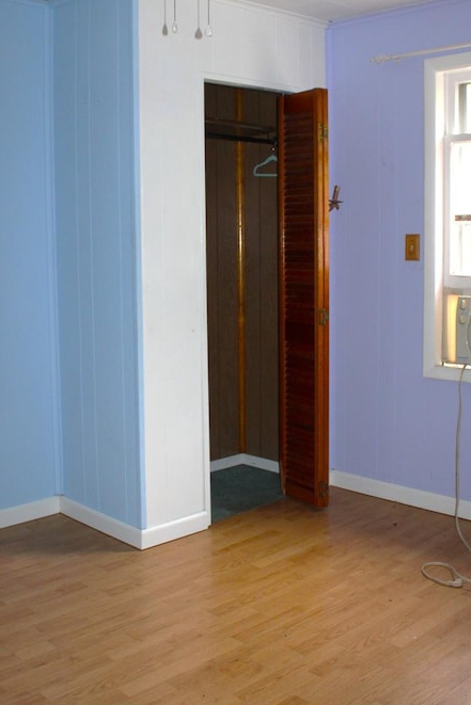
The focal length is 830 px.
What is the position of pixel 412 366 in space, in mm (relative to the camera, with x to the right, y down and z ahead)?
(889, 68, 4180)

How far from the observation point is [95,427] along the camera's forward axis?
12.8ft

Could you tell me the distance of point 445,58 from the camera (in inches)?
152

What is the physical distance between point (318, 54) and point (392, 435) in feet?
6.68

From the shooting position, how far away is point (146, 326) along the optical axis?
11.8 ft

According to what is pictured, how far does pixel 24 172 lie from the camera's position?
3882 millimetres

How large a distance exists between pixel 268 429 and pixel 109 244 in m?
1.71

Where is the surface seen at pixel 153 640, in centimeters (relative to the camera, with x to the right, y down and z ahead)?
(-28, 99, 293)

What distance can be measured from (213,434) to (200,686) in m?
2.32

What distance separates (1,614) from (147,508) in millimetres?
800

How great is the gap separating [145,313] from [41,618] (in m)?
1.28

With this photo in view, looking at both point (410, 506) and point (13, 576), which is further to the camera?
point (410, 506)

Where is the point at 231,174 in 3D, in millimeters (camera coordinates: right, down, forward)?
(-25, -1026, 4721)

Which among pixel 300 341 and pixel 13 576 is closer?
pixel 13 576

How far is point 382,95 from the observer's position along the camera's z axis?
13.6ft

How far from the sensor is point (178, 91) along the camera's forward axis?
3.60 m

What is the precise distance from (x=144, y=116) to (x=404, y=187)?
1394 mm

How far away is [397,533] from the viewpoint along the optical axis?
389 cm

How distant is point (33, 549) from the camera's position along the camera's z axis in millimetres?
3730

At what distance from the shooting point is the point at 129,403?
3.68m
